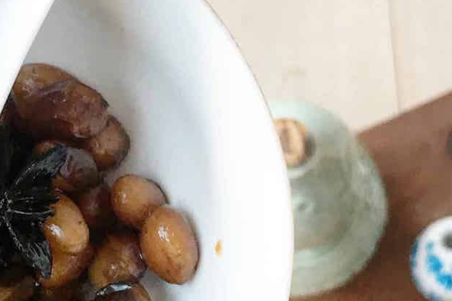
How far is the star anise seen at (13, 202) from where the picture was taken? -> 9.8 inches.
